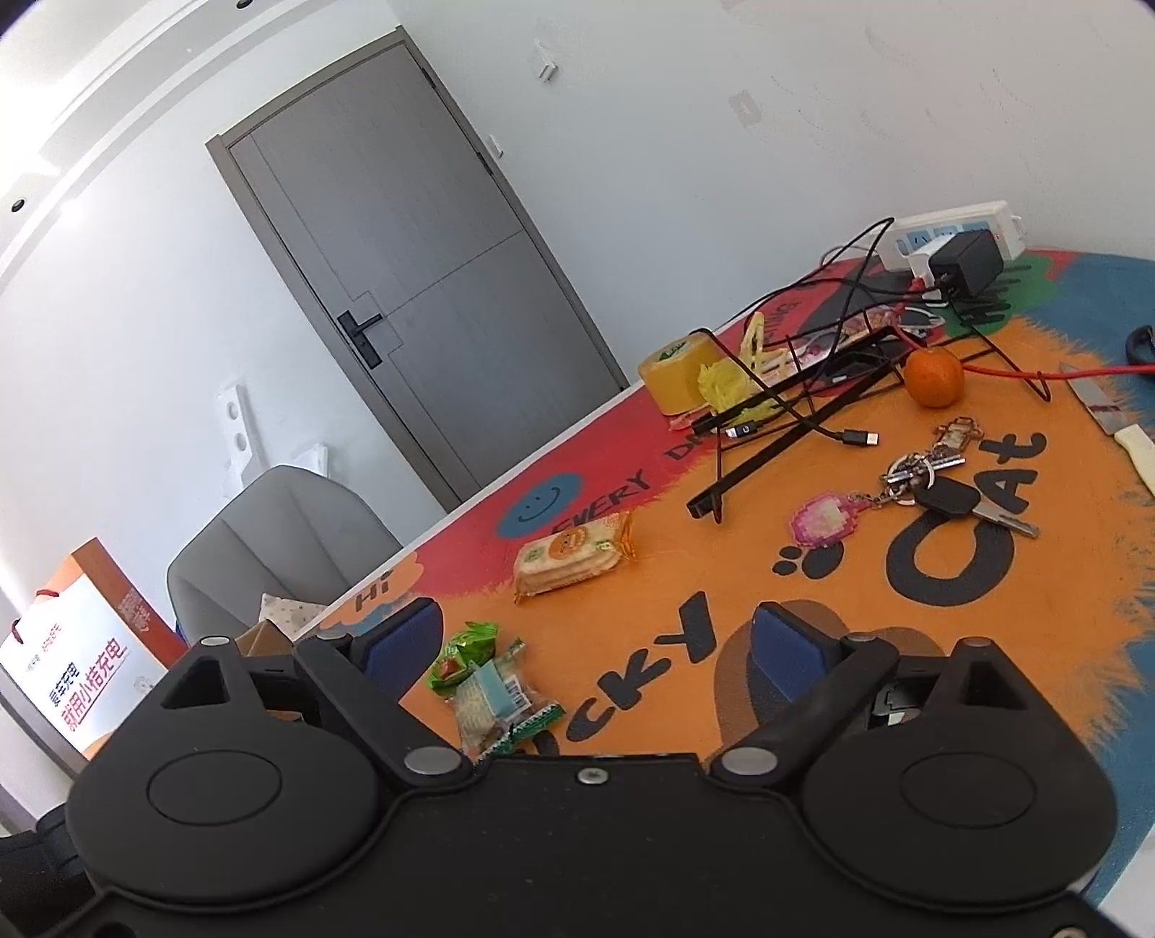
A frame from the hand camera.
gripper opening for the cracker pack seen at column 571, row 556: 3.8 centimeters.
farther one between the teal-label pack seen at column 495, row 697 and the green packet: The green packet.
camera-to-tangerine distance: 28.7 centimeters.
